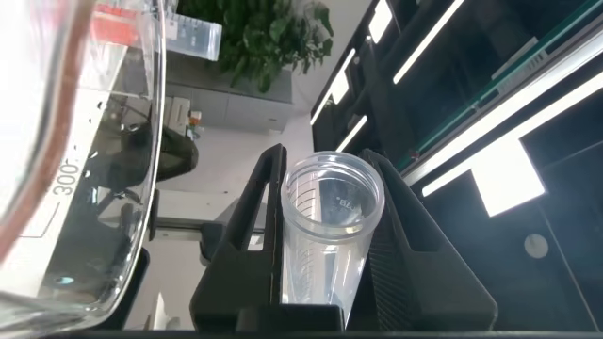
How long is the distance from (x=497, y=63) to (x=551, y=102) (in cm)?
96.3

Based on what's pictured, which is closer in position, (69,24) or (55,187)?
(69,24)

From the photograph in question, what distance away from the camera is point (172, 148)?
2678mm

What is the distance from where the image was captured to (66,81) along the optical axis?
0.823 feet

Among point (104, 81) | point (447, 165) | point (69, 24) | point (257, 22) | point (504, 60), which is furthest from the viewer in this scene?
point (447, 165)

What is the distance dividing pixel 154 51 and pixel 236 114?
3341mm

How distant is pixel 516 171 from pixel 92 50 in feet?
10.617

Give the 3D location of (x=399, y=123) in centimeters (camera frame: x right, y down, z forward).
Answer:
(140.5, -69.0, 429.5)

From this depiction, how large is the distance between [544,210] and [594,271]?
557 mm

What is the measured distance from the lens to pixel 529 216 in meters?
2.764

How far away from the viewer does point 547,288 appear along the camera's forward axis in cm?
259.6

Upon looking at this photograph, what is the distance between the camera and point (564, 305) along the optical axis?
2.476m

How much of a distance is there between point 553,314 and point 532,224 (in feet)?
2.483

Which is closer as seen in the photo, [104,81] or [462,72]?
[104,81]

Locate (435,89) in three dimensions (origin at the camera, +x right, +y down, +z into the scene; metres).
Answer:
(1.743, -1.058, 3.882)

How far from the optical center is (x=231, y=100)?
328.1 cm

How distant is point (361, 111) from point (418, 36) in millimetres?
1414

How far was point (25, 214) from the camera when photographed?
226mm

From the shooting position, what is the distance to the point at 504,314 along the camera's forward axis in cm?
296.8

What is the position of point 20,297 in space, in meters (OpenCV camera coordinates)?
(-0.211, 0.094, 0.229)

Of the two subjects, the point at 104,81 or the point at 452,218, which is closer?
the point at 104,81

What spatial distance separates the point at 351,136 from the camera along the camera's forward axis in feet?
17.428

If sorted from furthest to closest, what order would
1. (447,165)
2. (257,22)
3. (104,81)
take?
(447,165), (257,22), (104,81)
